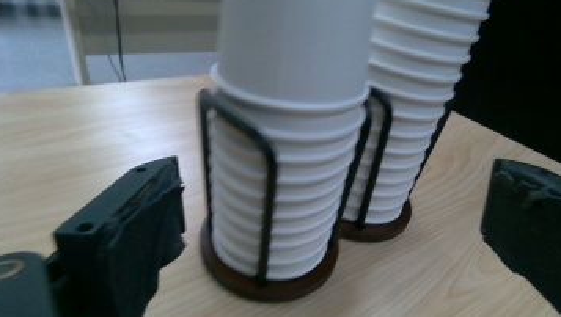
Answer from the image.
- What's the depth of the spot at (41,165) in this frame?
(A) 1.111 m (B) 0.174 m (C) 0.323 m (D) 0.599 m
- C
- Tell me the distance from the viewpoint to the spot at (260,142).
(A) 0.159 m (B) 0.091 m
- A
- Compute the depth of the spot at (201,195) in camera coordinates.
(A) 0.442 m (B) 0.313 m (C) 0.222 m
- B
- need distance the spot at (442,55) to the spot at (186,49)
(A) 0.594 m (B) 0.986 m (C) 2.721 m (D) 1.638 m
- D
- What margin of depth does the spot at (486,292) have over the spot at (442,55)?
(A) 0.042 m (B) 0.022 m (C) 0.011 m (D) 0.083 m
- A
